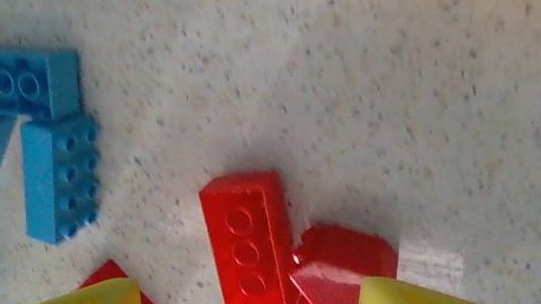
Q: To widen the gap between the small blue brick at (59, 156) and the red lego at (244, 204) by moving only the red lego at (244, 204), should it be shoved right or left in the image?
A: right
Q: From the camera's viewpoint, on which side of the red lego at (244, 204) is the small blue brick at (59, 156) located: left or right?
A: left
